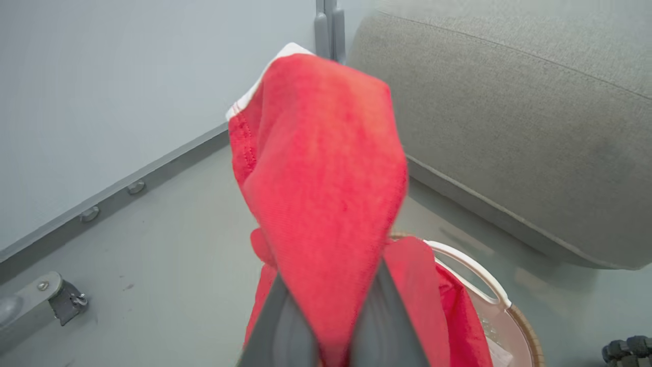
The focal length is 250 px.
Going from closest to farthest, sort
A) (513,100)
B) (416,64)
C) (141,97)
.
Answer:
(513,100)
(416,64)
(141,97)

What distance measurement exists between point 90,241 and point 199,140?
0.989 ft

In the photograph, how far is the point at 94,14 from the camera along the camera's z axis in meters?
0.334

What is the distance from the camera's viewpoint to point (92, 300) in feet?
1.363

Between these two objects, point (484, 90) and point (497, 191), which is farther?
point (497, 191)

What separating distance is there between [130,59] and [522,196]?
65.8cm

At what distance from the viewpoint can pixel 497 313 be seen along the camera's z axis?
11.31 inches

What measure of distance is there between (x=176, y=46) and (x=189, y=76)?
0.059 meters

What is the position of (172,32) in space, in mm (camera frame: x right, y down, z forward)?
(-270, -253, 421)

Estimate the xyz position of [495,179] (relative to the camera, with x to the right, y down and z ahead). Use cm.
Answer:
(25.9, 0.4, 37.2)

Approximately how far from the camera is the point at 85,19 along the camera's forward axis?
329 millimetres

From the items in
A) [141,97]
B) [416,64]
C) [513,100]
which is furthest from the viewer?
[141,97]

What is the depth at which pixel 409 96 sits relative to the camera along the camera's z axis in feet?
1.289

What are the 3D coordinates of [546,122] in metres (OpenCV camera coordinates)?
(0.270, -0.066, 0.293)

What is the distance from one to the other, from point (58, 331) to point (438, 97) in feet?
2.380

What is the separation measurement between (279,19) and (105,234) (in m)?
0.601

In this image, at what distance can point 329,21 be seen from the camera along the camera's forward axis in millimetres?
666

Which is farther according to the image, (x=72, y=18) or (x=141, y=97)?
(x=141, y=97)

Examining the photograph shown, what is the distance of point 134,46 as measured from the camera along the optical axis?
0.391 meters

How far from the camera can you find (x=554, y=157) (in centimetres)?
30.3

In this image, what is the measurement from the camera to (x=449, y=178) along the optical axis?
43.1 cm

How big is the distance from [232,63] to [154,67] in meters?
0.154

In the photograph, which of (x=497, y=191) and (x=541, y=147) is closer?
(x=541, y=147)
